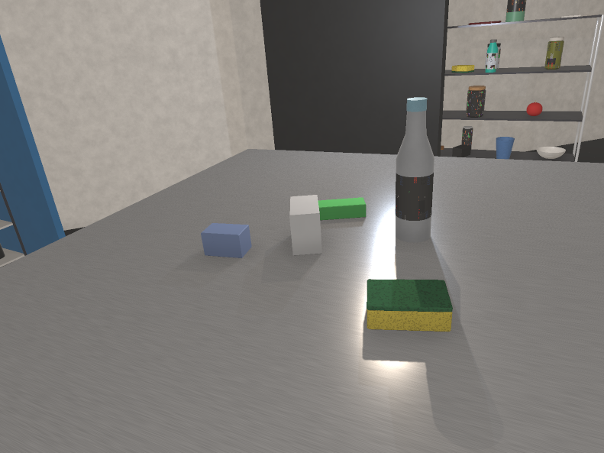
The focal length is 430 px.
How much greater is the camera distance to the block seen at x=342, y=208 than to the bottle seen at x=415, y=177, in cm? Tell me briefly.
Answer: by 15.2 centimeters
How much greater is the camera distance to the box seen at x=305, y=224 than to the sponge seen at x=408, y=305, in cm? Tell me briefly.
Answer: by 18.7 centimeters
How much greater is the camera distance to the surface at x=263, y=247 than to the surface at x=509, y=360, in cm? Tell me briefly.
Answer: by 29.2 centimeters
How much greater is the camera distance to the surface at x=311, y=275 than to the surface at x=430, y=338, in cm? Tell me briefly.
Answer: by 15.2 centimeters
